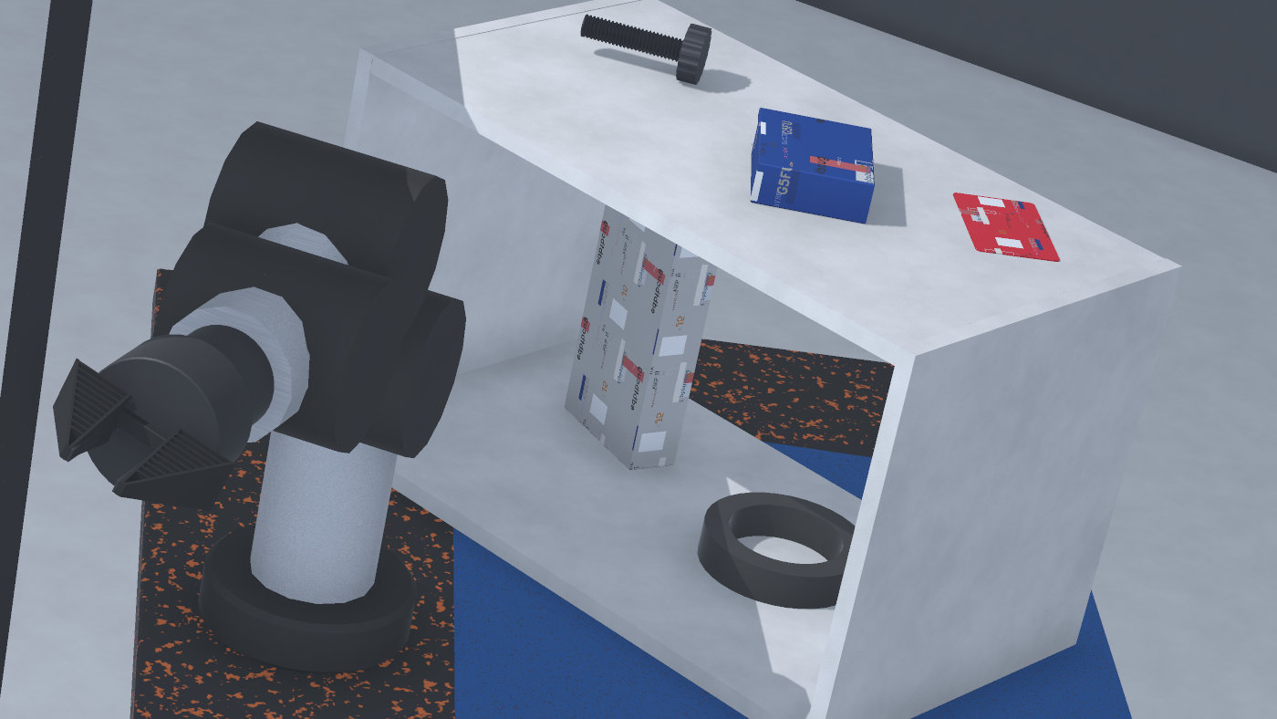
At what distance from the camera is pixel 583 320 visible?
252.3cm

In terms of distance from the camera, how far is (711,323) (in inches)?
189.62

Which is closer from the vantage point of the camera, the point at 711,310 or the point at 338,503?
the point at 338,503

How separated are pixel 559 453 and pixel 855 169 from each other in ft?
1.133

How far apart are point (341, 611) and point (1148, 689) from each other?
2.111 metres

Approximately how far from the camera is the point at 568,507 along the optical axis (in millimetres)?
2426

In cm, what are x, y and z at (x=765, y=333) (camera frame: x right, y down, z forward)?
(16.7, -3.4, 482.0)

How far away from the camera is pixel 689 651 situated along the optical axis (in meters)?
2.288

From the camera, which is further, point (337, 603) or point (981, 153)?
point (981, 153)

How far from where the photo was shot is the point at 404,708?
219.0 centimetres

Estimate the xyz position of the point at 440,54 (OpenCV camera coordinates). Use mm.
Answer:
(-128, -197, 2379)

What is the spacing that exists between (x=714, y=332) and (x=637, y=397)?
2.324 metres

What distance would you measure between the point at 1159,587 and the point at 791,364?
5.817ft

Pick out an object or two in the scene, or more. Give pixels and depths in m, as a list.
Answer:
- box (638, 341): 2.464 m
- card (1005, 227): 2.297 m

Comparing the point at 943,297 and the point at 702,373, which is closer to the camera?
the point at 943,297

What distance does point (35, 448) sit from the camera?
4.176 m

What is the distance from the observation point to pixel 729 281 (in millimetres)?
4946

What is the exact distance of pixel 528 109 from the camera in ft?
7.626
